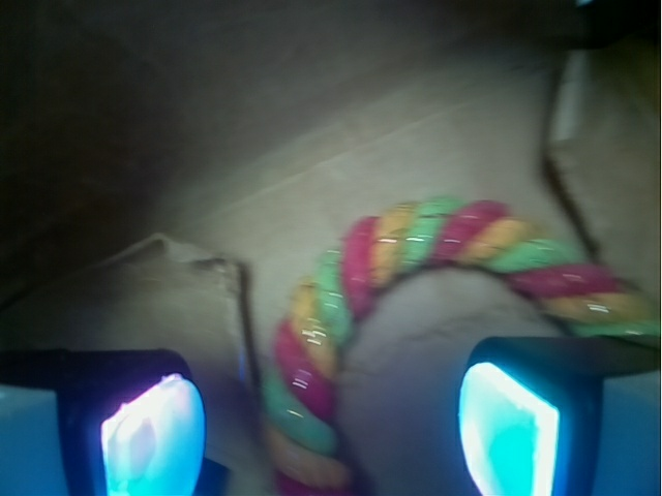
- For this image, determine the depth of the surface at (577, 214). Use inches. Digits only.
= 3.7
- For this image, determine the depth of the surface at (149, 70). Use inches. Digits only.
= 3.4
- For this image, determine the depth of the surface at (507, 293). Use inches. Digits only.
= 3.7
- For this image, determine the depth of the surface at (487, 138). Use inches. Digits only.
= 4.0
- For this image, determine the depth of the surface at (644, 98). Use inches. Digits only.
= 3.9
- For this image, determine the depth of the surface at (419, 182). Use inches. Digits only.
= 4.0
